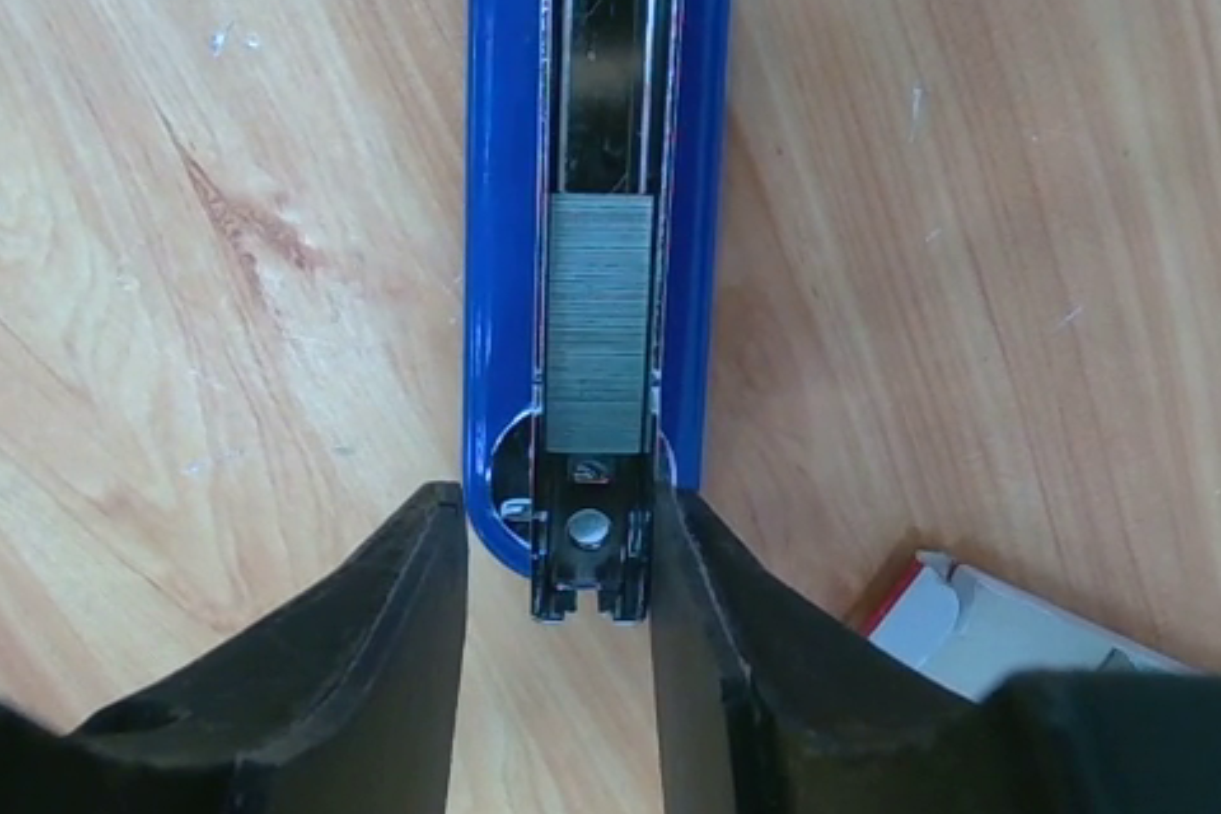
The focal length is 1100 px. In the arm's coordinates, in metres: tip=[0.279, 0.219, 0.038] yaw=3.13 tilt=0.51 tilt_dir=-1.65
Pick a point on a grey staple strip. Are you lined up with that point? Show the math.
Grey staple strip: pixel (601, 321)
Where the gripper would land: (510, 512)
Gap right in the picture ≈ 0.012 m
Gap up in the picture ≈ 0.029 m
Picture right, in the arm's axes = (cos(yaw), sin(yaw)) = (cos(3.13), sin(3.13)) = (-1.000, 0.012)
Picture up, in the arm's axes = (-sin(yaw), cos(yaw)) = (-0.012, -1.000)
Move = gap right × picture right + gap up × picture up = 0.012 × (-1.000, 0.012) + 0.029 × (-0.012, -1.000) = (-0.012, -0.029) m
New position = tip + move = (0.279, 0.219) + (-0.012, -0.029) = (0.267, 0.190) m
Distance to move = √((-0.012)² + (-0.029)²) = 0.031 m
Lined up (within 0.02 m)? 0.031 ≥ 0.02, so no
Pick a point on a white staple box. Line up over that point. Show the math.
White staple box: pixel (1013, 629)
Where the gripper would land: (510, 512)
Gap right in the picture ≈ 0.082 m
Gap up in the picture ≈ -0.033 m
Picture right, in the arm's axes = (cos(yaw), sin(yaw)) = (cos(3.13), sin(3.13)) = (-1.000, 0.012)
Picture up, in the arm's axes = (-sin(yaw), cos(yaw)) = (-0.012, -1.000)
Move = gap right × picture right + gap up × picture up = 0.082 × (-1.000, 0.012) + (-0.033) × (-0.012, -1.000) = (-0.082, 0.034) m
New position = tip + move = (0.279, 0.219) + (-0.082, 0.034) = (0.197, 0.253) m
Distance to move = √((-0.082)² + 0.034²) = 0.089 m
Already lined up (within 0.02 m)? 0.089 ≥ 0.02, so no
